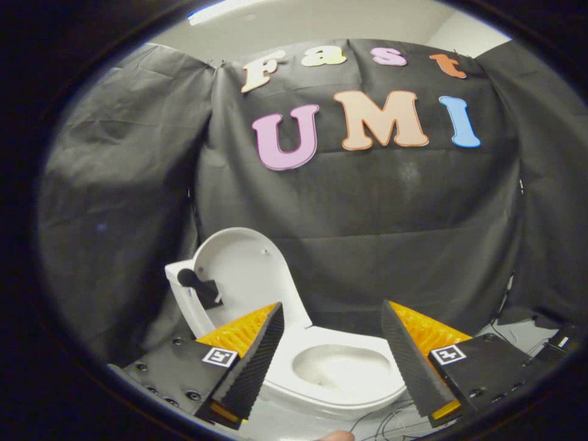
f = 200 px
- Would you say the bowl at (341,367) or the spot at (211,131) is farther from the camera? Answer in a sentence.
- Given the bowl at (341,367) and the spot at (211,131), the farther one from the lens is the spot at (211,131).
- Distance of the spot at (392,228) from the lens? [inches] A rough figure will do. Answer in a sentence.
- The spot at (392,228) appears at a camera distance of 27 inches.
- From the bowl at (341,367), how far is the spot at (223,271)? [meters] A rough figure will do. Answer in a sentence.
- The distance from the bowl at (341,367) to the spot at (223,271) is 0.44 meters.
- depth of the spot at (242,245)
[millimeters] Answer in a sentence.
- From the viewpoint of this photo, the spot at (242,245) is 541 millimeters away.
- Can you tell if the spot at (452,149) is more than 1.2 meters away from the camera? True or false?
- false
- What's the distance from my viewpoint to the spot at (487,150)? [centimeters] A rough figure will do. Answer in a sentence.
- Relative to the camera, the spot at (487,150) sits at a depth of 51 centimeters.
